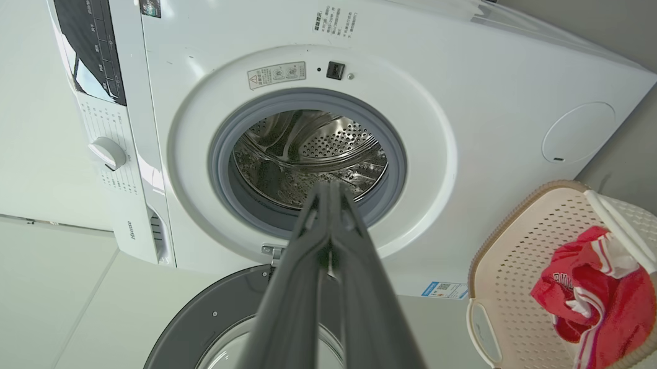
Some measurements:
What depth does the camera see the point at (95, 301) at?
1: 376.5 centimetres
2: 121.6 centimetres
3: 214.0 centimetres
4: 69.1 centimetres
2
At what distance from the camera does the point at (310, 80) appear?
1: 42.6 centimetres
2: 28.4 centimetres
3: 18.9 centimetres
1
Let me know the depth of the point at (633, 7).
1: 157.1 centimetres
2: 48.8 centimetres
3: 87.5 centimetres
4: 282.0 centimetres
2
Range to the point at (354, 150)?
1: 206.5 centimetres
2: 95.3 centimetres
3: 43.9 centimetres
2
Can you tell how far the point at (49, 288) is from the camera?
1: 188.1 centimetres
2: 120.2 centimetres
2
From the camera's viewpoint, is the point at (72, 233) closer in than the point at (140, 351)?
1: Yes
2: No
2
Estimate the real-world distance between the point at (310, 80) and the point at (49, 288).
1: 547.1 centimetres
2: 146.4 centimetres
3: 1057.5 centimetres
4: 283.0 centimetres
2
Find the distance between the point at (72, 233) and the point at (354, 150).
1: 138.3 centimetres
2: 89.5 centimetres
1
